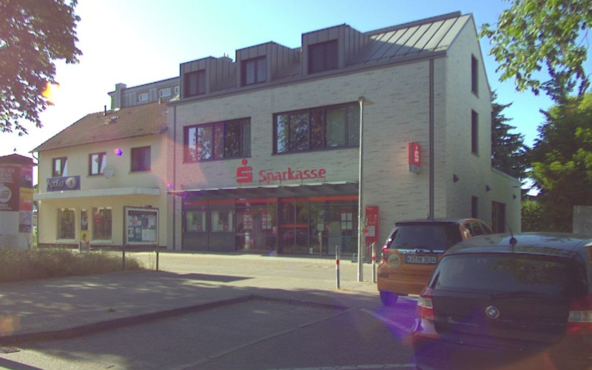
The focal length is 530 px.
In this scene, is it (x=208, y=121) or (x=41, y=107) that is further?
(x=208, y=121)

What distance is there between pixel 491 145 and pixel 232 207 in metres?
12.9

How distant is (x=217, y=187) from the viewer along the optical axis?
25344 mm

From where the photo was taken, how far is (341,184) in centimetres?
2229

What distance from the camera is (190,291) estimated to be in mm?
12089

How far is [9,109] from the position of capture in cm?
1613

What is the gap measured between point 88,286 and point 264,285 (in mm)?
4506

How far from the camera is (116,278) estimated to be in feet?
49.2

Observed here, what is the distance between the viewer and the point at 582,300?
14.1 ft

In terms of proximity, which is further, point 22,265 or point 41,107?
point 41,107

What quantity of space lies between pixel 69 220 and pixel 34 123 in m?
16.5

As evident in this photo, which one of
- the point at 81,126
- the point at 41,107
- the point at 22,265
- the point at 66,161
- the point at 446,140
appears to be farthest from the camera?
the point at 81,126

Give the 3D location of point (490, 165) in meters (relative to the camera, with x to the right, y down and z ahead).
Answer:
(9.26, -0.86, 27.52)

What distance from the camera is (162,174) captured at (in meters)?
27.2

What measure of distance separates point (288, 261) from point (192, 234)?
294 inches

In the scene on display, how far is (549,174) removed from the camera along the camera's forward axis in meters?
18.5

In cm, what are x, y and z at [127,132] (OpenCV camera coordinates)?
(-943, -288, 2924)

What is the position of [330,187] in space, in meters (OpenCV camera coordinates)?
(1.34, 0.13, 22.13)

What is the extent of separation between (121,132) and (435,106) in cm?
1749

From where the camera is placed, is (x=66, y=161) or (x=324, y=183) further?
(x=66, y=161)

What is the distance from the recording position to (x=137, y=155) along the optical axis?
28.8m

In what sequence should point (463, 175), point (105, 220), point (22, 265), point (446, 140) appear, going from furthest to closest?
point (105, 220)
point (463, 175)
point (446, 140)
point (22, 265)

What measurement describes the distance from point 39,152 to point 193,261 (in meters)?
17.1
